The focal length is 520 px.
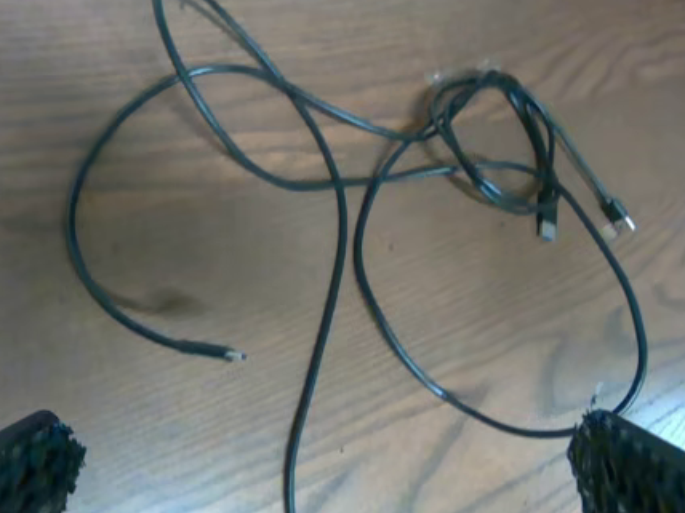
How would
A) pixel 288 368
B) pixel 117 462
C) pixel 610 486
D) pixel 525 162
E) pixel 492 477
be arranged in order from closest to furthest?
pixel 610 486 → pixel 117 462 → pixel 288 368 → pixel 492 477 → pixel 525 162

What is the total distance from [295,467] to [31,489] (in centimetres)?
21.6

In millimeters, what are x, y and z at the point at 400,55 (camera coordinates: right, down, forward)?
(45, -156, 405)

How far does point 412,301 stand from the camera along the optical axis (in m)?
0.343

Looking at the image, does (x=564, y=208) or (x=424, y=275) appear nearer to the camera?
(x=424, y=275)

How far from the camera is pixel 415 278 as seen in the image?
35.0 centimetres

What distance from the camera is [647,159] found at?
502 mm

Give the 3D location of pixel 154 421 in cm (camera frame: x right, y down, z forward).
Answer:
(-9.5, 8.3, 25.7)

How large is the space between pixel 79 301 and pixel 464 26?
1.228ft

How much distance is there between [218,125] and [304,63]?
0.088 m

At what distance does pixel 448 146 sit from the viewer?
36.1 cm

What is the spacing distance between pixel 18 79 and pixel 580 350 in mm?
411

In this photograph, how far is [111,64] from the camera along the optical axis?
0.303m

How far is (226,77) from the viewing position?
333mm

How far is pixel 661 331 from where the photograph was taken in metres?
0.440

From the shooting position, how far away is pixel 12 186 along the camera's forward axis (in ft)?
0.854

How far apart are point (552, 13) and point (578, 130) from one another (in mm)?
128

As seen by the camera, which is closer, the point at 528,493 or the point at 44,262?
the point at 44,262

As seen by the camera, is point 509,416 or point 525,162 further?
point 525,162

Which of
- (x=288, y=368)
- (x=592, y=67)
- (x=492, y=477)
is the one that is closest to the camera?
(x=288, y=368)

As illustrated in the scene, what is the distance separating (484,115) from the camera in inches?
16.73

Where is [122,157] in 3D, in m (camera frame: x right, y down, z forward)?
(-0.125, -0.056, 0.289)

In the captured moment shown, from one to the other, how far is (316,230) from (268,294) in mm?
54
